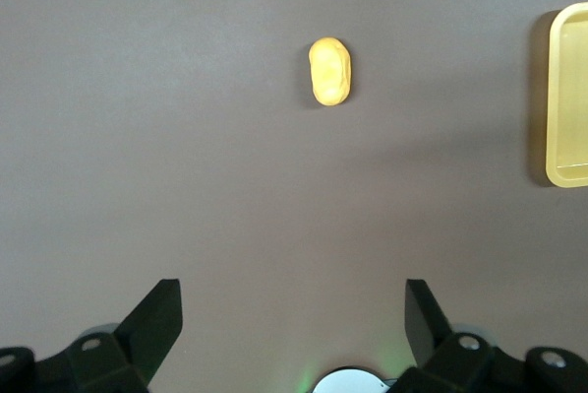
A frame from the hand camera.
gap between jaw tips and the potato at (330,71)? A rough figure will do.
16in

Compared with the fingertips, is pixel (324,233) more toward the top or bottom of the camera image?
top

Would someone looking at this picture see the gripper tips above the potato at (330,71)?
no

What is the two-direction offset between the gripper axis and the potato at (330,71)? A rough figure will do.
right 1in, then up 6in

